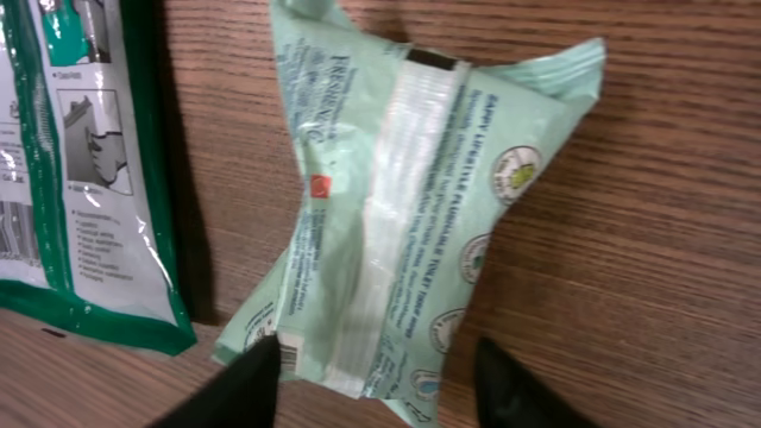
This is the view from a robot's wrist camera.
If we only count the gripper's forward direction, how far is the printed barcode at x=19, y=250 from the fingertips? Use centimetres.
about 9.0 centimetres
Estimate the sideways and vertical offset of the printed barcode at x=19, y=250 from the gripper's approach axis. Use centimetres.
left by 17.6 centimetres, then down by 2.3 centimetres
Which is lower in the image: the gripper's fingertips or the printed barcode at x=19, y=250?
the gripper's fingertips
